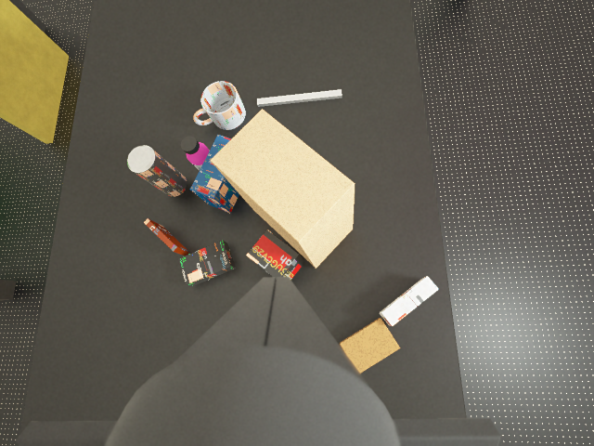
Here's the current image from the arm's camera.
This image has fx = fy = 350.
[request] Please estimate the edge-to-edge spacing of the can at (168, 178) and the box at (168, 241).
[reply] 2.5 inches
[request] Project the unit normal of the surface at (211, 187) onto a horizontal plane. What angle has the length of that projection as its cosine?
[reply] 90 degrees
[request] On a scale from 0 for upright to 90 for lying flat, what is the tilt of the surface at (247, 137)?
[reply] 90 degrees
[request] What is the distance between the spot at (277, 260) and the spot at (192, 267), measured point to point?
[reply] 7.1 inches
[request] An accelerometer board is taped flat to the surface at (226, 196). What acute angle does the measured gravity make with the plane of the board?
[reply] 0 degrees
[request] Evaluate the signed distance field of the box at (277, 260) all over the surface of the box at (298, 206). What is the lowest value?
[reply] 0.2 inches
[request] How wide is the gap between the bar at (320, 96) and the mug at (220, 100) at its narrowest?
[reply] 1.2 inches
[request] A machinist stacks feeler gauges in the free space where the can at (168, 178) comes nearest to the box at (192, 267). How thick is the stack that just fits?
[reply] 5.4 inches
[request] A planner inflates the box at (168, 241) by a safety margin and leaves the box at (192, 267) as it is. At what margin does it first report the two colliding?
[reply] 0.3 inches
